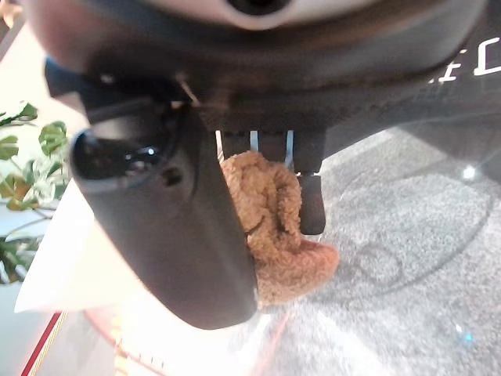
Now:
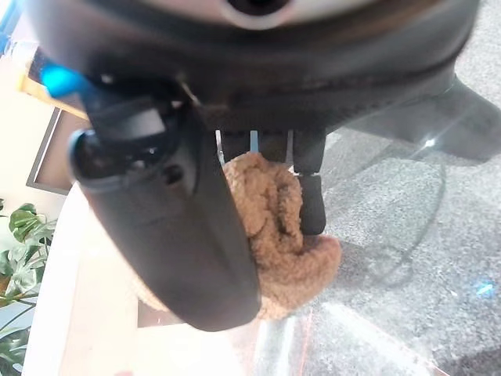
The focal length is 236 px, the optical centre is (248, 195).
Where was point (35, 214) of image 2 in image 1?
[65, 133]
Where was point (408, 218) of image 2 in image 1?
[435, 241]
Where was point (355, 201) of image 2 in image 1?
[384, 208]
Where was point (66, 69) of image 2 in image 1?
moved
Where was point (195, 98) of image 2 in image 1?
on the gripper
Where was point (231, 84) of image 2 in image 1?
on the gripper
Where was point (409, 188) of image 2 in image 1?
[448, 211]
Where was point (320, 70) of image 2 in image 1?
on the gripper
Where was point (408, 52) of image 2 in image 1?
on the gripper
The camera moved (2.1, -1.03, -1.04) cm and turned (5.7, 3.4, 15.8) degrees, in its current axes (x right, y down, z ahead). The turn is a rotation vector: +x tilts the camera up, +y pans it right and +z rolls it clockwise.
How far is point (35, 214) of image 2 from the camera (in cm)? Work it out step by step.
Match in image 1: (65, 133)
Lens distortion: small
Corrected for the turn = (65, 133) rotated by (-5.7, -3.4, -15.8) degrees = (36, 210)
Disparity in y = 210 - 214 = -4 px, too small to triangulate
Estimated depth ≈ 121.6 cm
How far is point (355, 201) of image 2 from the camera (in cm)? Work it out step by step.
Match in image 1: (384, 208)
Lens distortion: small
Corrected for the turn = (384, 208) rotated by (-5.7, -3.4, -15.8) degrees = (368, 196)
Disparity in x = 368 - 355 = 13 px
Pixels from centre = 368 - 248 = 120 px
Depth = (focal length × move right - pixels from centre × move ahead) / disparity = (236 × 2.1 - 120 × (-1.04)) / 13 = (495.6 - (-124.8)) / 13 = 620.4 / 13 = 47.7 cm
